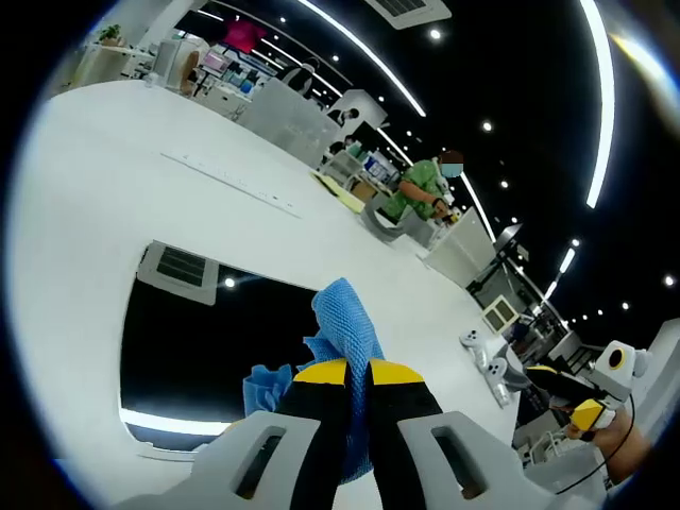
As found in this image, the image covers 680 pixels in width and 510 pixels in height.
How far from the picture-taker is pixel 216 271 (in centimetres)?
17.5

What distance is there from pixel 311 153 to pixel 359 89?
5.391 m

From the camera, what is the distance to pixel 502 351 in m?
0.539

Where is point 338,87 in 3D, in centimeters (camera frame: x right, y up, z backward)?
(-39.0, 459.3, -470.2)

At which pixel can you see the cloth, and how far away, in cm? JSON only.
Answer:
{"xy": [342, 329], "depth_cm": 11.6}

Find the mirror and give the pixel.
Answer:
(202, 340)

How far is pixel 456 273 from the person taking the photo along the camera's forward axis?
128.9 cm

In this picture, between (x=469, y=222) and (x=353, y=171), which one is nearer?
(x=469, y=222)

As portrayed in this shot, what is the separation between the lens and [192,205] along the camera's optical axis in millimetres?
216

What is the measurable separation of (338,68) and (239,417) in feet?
20.169

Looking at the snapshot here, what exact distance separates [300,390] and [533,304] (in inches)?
253.73

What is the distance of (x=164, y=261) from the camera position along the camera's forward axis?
0.135 meters

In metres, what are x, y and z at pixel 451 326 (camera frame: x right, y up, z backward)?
(0.273, -0.185, -0.568)

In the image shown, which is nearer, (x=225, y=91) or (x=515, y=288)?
(x=225, y=91)

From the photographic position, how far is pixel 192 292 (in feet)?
0.463

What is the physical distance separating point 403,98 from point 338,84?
1.951 meters

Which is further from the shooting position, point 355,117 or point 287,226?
point 355,117

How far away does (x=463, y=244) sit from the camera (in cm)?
110.4

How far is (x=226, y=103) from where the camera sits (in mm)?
1731
